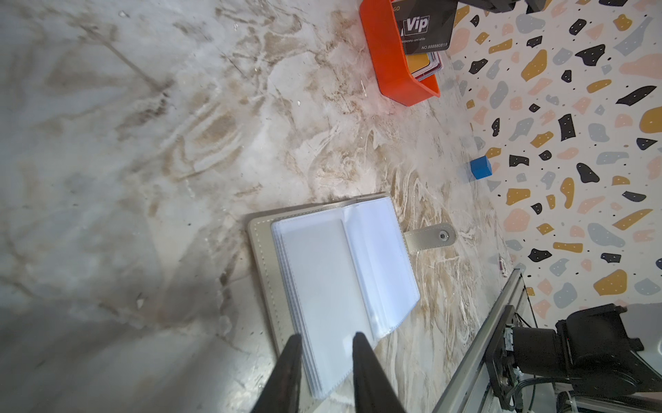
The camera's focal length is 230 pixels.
**Question:** Between pixel (293, 25) and pixel (265, 264), which is further from where the shot was taken?
**Answer:** It would be pixel (293, 25).

**Question:** By how much does the camera's distance to pixel (449, 286) exceed its distance to pixel (277, 179)?
**Answer:** It's 143 mm deeper.

**Question:** Is it pixel (177, 101) or pixel (322, 122) that's farther from the camera?
**Answer:** Pixel (322, 122), I'd say.

**Question:** Depth to pixel (583, 153), please.
**Answer:** Looks like 527 mm.

**Question:** How long would a straight line from pixel (277, 179) to pixel (293, 25) be?
**Answer:** About 137 mm, straight-line.

**Question:** What distance separates pixel (265, 264) from pixel (322, 122)?
**Answer:** About 123 mm apart.

